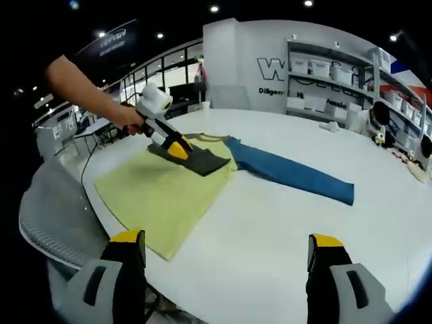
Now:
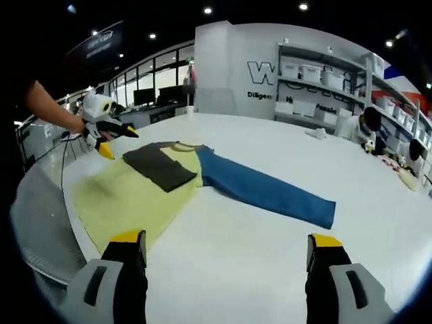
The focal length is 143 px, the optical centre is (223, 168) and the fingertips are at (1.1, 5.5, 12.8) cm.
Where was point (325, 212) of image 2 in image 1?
[346, 192]
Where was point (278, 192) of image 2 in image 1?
[305, 175]
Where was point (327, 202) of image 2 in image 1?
[347, 184]
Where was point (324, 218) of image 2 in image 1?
[346, 196]
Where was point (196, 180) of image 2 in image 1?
[230, 165]
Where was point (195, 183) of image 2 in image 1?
[230, 167]
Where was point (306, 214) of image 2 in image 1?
[331, 193]
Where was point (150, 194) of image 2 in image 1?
[186, 179]
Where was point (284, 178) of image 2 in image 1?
[307, 164]
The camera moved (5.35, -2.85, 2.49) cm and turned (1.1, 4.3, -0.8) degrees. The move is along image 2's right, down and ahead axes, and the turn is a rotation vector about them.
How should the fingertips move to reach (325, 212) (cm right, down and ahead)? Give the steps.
Same point in image 1: (346, 192)
Lens distortion: too large to triangulate
Estimated depth: about 23.0 cm
Right of the camera: about 21.1 cm
Down from the camera: about 9.2 cm
Offset = (right, down, depth) - fingertips = (21.1, 9.2, 23.0) - (1.1, 5.5, 12.8) = (20.0, 3.7, 10.2) cm
Between the fingers? no
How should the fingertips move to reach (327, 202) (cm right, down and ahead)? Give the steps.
Same point in image 1: (347, 184)
Lens distortion: too large to triangulate
Estimated depth: about 25.5 cm
Right of the camera: about 23.5 cm
Down from the camera: about 7.7 cm
Offset = (right, down, depth) - fingertips = (23.5, 7.7, 25.5) - (1.1, 5.5, 12.8) = (22.4, 2.2, 12.7) cm
Between the fingers? no
